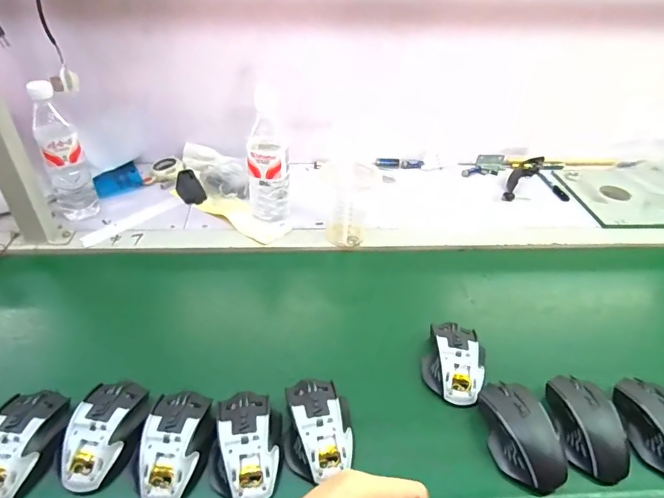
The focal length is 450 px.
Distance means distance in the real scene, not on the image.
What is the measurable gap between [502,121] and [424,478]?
0.758 m

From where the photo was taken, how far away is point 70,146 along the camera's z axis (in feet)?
2.305

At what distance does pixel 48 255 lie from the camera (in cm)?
72.6

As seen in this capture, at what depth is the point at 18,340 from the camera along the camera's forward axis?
0.587 meters

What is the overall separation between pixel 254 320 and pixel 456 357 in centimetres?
38.2

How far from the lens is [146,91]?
0.842 meters

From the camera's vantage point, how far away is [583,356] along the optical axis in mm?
594

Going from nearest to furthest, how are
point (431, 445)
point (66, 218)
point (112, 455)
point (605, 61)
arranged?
point (112, 455)
point (431, 445)
point (66, 218)
point (605, 61)

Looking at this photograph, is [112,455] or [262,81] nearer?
[112,455]

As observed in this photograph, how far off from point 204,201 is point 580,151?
79.6cm

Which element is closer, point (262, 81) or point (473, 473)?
point (473, 473)

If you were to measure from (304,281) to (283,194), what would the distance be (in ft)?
0.555

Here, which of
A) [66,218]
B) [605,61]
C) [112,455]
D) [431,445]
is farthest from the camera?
[605,61]

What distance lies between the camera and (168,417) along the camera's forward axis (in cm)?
46.9

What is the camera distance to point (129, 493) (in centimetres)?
44.0

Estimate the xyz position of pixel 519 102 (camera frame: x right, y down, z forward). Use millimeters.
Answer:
(382, -301, 944)

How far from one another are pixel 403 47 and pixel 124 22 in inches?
19.58

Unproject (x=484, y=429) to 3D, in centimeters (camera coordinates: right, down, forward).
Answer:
(17.1, 20.3, 51.6)

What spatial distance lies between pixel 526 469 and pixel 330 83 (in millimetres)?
710

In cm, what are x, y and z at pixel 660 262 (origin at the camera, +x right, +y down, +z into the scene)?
(54.3, 2.2, 76.9)

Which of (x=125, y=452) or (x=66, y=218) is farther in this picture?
(x=66, y=218)

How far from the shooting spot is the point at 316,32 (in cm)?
81.2

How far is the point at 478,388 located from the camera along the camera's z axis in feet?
1.778
